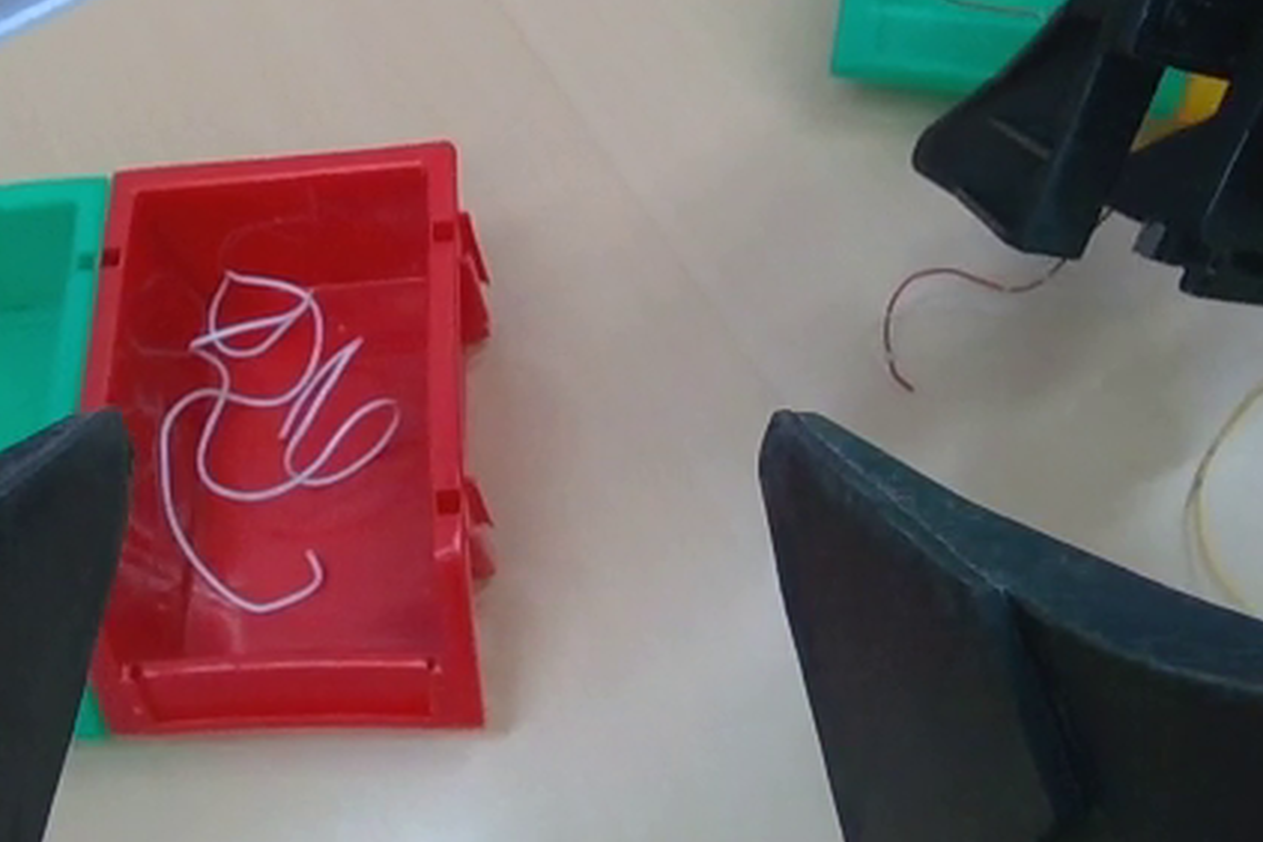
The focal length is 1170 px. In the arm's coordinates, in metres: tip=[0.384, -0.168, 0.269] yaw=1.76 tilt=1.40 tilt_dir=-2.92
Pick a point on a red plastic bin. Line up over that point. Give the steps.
Red plastic bin: at (371, 231)
Spot straight below the gripper: (595, 750)
Offset right in the picture ≈ -0.068 m
Offset up in the picture ≈ 0.167 m
Picture right, in the arm's axes = (cos(yaw), sin(yaw)) = (cos(1.76), sin(1.76)) = (-0.188, 0.982)
Picture up, in the arm's axes = (-sin(yaw), cos(yaw)) = (-0.982, -0.188)
Move = offset right × picture right + offset up × picture up = -0.068 × (-0.188, 0.982) + 0.167 × (-0.982, -0.188) = (-0.151, -0.098) m
Target = tip + move = (0.384, -0.168) + (-0.151, -0.098) = (0.233, -0.266) m
Length of the move = √((-0.151)² + (-0.098)²) = 0.180 m
Lined up before moving (within 0.02 m)? 0.180 ≥ 0.02, so no
